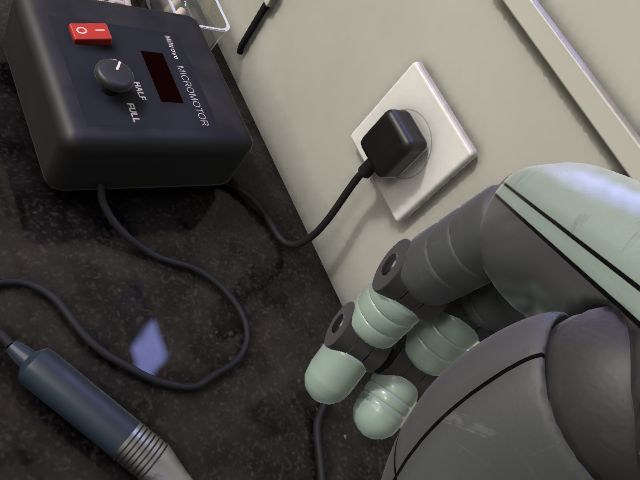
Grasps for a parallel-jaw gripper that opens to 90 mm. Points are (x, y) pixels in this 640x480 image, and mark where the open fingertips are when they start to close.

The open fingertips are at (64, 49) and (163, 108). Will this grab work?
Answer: Yes

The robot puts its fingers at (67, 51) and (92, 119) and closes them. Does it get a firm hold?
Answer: No

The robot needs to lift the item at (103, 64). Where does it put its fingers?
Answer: [[73, 70], [144, 102]]

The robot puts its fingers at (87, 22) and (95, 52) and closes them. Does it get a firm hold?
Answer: Yes

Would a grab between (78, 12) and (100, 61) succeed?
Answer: Yes

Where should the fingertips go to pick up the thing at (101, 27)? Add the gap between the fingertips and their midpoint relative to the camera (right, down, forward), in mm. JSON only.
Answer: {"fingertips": [[81, 17], [95, 56]], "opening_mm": 38, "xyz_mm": [-164, -144, 433]}

